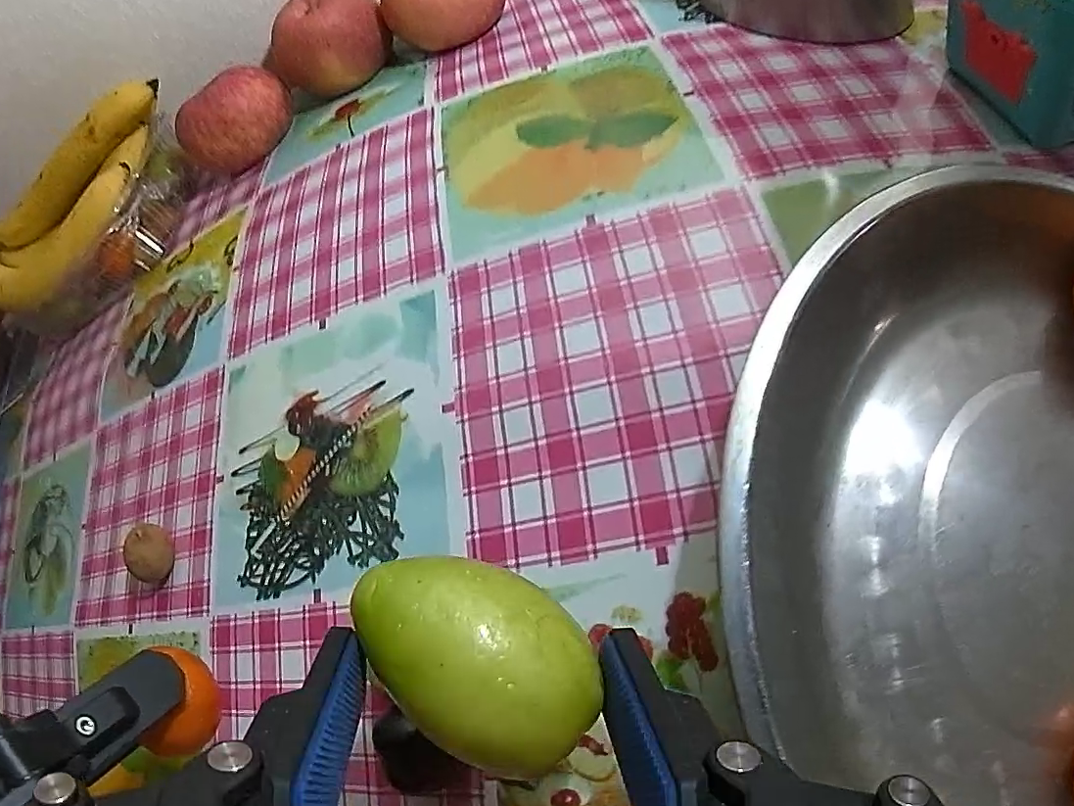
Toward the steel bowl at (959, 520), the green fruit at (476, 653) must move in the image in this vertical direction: up.
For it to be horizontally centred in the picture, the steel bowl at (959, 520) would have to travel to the left.
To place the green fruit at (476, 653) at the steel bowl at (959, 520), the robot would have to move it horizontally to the right in the image.
